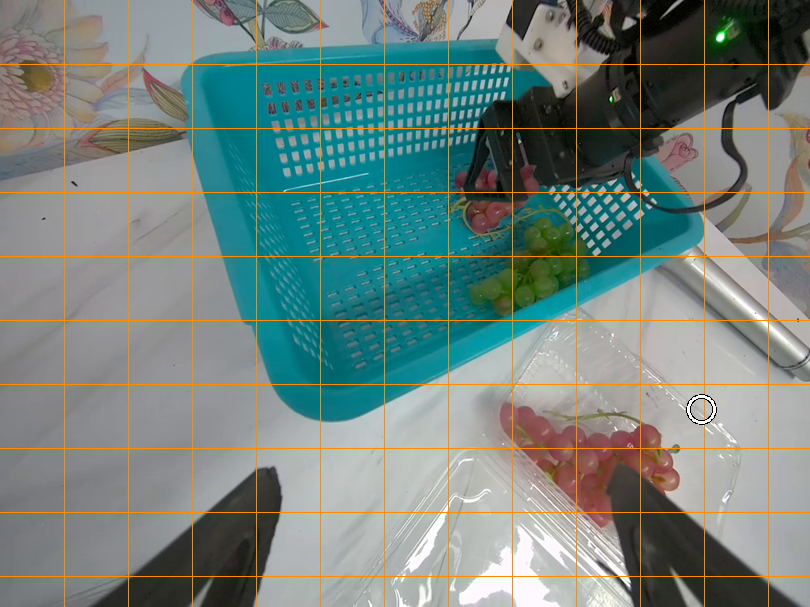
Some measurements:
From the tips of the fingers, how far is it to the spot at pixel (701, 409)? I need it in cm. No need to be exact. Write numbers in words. Thirty-five centimetres
